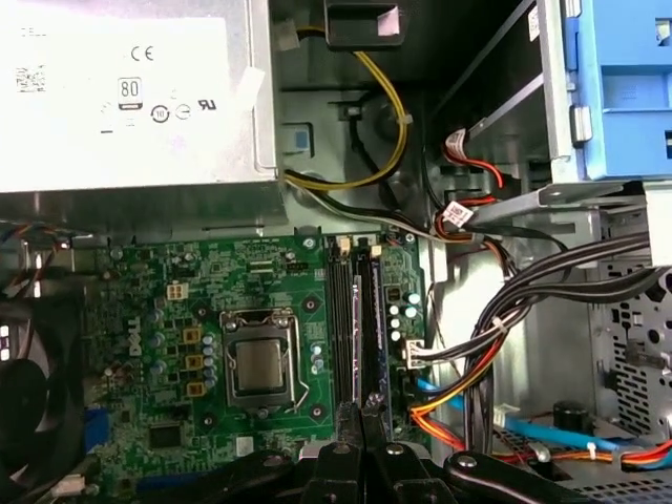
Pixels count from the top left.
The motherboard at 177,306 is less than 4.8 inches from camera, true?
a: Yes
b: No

b

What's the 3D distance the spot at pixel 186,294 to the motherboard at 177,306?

0.4 inches

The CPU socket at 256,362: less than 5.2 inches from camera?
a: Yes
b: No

b

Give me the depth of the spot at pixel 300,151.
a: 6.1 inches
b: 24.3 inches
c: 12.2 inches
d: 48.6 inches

c

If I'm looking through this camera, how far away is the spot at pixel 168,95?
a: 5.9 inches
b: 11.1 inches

a

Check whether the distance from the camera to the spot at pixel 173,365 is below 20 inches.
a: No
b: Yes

b

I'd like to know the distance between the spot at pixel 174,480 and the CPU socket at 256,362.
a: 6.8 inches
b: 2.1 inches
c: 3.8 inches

c

